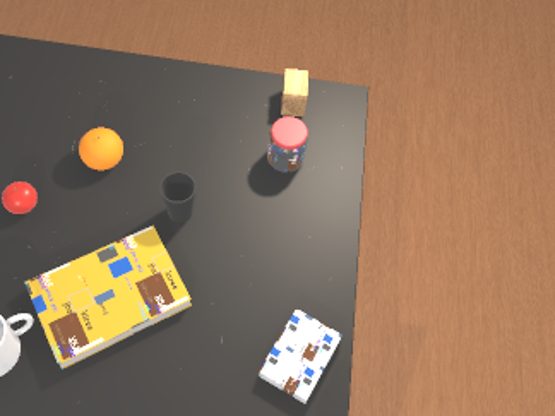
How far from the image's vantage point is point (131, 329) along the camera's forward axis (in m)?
1.269

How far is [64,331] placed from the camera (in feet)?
4.112

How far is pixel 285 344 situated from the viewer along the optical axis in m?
1.271

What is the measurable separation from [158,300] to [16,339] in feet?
0.785

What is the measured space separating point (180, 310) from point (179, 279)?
56 millimetres

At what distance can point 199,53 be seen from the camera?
2.587 metres

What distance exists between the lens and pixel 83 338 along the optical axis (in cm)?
125.0

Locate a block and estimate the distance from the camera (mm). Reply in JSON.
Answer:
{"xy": [295, 93], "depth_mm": 1459}

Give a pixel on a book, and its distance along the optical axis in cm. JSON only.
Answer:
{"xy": [107, 297], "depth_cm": 128.5}

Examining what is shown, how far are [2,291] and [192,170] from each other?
41.2 centimetres

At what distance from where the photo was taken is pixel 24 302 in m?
1.305

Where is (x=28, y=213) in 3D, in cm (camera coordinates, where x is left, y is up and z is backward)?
(47.0, -0.8, -138.4)

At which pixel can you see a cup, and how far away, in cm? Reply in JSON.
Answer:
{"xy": [177, 192], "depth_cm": 138.1}

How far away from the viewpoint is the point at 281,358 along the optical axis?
126.0 cm

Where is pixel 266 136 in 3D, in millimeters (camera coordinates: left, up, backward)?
(23, 152, -1500)

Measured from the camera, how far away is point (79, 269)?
4.282 feet
